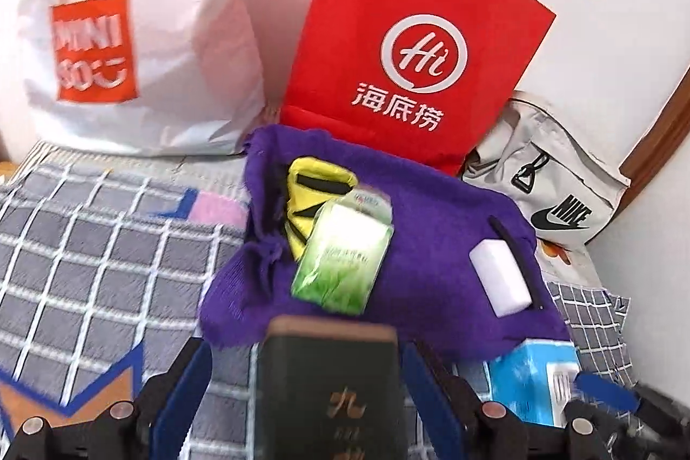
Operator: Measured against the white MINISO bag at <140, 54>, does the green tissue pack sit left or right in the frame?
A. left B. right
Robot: B.
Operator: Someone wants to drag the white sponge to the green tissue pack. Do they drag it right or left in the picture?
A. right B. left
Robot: B.
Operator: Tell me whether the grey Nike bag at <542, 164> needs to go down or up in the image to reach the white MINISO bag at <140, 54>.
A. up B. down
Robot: A.
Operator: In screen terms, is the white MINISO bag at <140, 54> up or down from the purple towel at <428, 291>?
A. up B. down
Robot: A.
